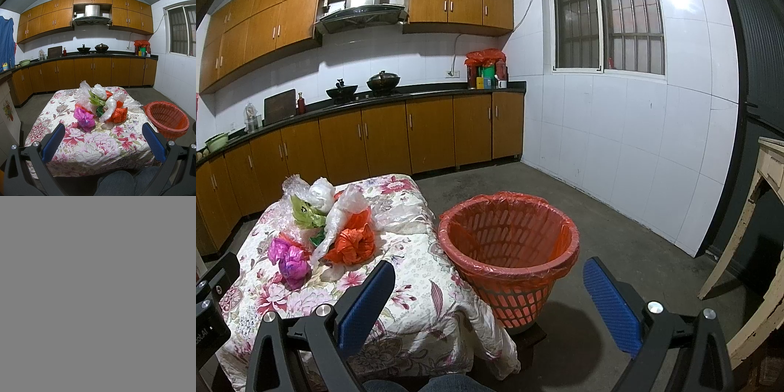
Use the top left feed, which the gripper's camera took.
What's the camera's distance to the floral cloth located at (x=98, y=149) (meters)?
Depth: 0.267m.
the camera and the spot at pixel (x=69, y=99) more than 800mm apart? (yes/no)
no
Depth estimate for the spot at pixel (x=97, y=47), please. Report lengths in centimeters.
Estimated at 180.3cm.
